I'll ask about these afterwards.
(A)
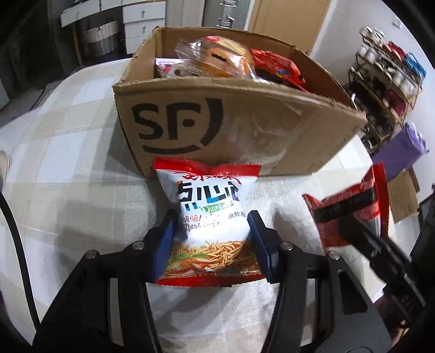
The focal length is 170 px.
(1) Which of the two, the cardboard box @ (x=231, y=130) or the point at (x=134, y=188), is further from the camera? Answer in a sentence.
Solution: The farther one is the point at (x=134, y=188).
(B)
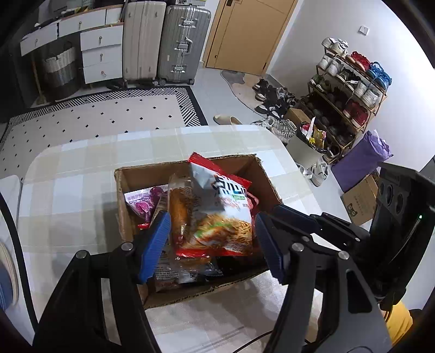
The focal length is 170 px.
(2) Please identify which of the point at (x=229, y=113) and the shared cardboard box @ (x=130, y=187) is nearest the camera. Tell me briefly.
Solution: Looks like the shared cardboard box @ (x=130, y=187).
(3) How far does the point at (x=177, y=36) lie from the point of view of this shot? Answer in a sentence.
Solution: The camera is 106.5 cm from the point at (x=177, y=36).
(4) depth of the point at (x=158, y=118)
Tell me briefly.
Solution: 115.1 cm from the camera.
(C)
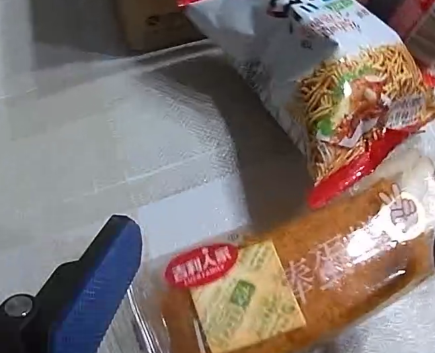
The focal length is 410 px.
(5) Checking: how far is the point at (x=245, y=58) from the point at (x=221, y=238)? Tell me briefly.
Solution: Roughly 6.8 cm in a straight line.
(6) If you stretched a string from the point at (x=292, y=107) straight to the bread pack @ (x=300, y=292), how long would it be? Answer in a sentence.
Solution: That's roughly 6.3 cm.
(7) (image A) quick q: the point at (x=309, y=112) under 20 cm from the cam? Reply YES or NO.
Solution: YES
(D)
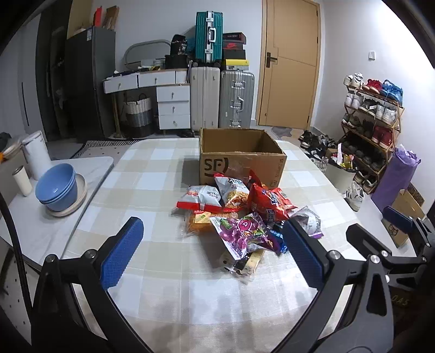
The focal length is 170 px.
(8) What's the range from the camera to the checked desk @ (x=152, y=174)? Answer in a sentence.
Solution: It's 45.3 cm away.
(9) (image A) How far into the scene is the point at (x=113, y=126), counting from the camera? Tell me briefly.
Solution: 18.2 cm or so.
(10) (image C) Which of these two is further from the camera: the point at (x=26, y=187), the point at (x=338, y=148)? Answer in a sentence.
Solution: The point at (x=26, y=187) is more distant.
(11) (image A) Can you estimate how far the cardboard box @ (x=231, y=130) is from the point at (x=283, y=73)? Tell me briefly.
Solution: approx 12.7 cm
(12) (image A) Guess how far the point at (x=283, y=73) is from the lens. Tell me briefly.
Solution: 15.9 cm from the camera.
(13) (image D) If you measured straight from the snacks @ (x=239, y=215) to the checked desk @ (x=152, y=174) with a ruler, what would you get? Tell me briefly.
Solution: Close to 27.1 cm.
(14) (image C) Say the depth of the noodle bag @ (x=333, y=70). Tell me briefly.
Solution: About 13.0 cm from the camera.
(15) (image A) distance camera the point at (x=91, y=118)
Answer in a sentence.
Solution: It's 18.5 cm away.
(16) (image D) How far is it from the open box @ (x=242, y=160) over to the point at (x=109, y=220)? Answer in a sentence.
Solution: I get 32.3 cm.
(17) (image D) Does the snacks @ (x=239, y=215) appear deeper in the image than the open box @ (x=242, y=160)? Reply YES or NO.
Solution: NO
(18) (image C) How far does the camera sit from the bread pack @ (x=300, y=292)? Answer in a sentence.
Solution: The depth is 12.0 cm.
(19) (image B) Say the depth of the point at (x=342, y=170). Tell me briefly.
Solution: Around 134.6 cm.
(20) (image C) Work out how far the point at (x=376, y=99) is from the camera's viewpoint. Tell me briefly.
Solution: 13.3 cm, roughly.
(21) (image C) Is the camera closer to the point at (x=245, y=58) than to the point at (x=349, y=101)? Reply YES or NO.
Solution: NO
